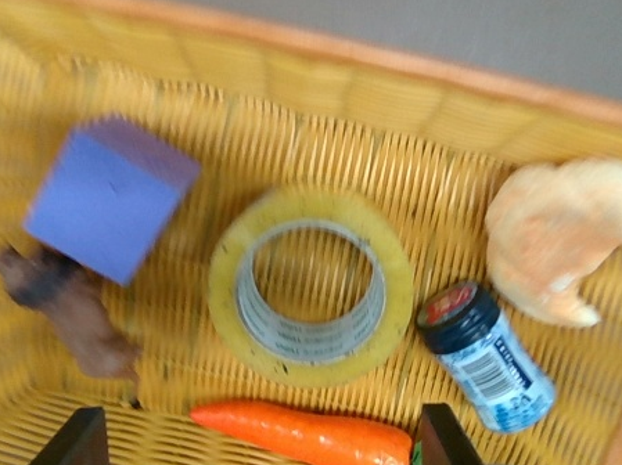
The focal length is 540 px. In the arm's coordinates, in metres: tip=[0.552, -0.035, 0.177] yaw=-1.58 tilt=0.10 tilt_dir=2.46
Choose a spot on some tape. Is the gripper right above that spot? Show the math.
Tape: pixel (309, 284)
Spot straight below the gripper: (298, 262)
Gap right in the image ~ 0.007 m
Gap up in the image ~ -0.015 m
Image right, in the arm's axes = (cos(yaw), sin(yaw)) = (cos(-1.58), sin(-1.58)) = (-0.009, -1.000)
Image up, in the arm's axes = (-sin(yaw), cos(yaw)) = (1.000, -0.009)
Move = gap right * image right + gap up * image up = 0.007 * (-0.009, -1.000) + (-0.015) * (1.000, -0.009) = (-0.015, -0.007) m
Target = tip + move = (0.552, -0.035) + (-0.015, -0.007) = (0.537, -0.042) m
Length of the move = sqrt((-0.015)**2 + (-0.007)**2) = 0.017 m
Lined up (within 0.02 m)? 0.017 < 0.02, so yes
